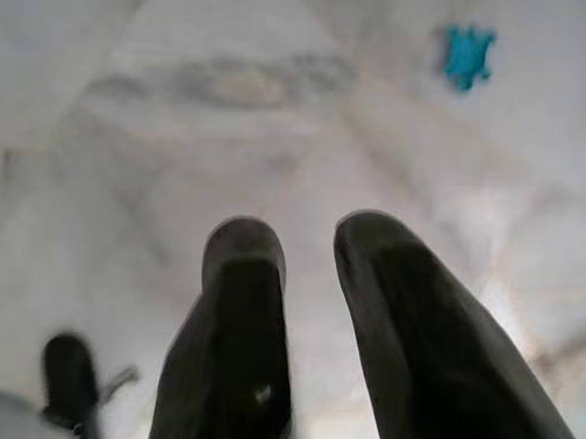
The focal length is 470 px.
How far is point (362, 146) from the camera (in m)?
0.65
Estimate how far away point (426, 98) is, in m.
0.65
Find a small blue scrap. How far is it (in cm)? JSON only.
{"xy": [470, 43], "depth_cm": 63.6}
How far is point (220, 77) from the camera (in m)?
0.66
